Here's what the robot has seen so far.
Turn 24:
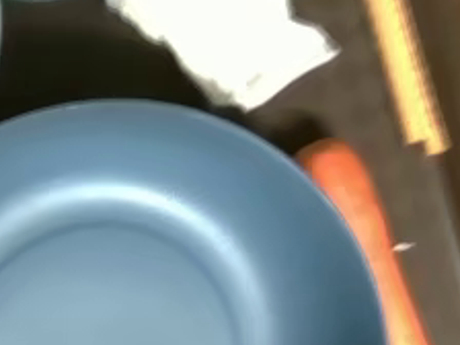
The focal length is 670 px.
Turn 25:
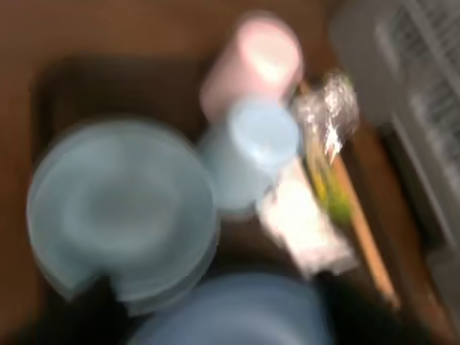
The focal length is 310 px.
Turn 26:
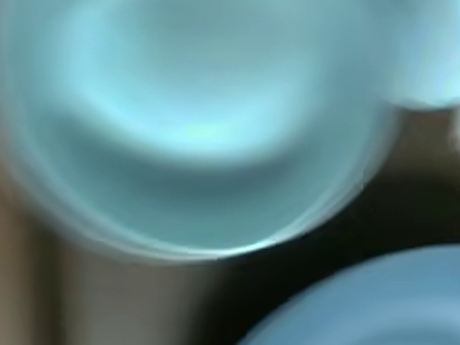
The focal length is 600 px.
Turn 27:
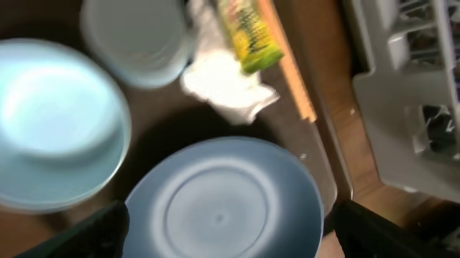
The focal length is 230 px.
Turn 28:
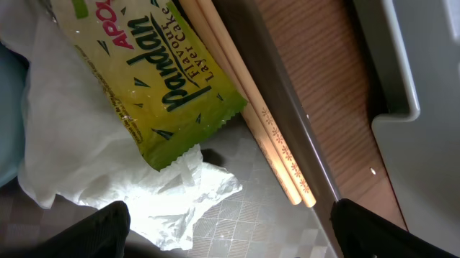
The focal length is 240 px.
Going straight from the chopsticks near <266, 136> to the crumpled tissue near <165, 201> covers 6 centimeters.
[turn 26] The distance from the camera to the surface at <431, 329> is 23 centimeters.
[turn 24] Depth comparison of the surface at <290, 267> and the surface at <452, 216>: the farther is the surface at <452, 216>.
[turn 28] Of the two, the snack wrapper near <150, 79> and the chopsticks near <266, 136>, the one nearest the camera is the snack wrapper.
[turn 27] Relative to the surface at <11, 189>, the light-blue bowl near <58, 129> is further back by 3 centimeters.
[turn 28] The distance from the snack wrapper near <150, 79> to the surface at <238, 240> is 11 centimeters.
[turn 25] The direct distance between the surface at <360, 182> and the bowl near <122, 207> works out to 25 centimeters.
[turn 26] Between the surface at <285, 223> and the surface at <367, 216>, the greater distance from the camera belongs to the surface at <367, 216>.
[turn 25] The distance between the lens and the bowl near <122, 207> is 24 centimeters.
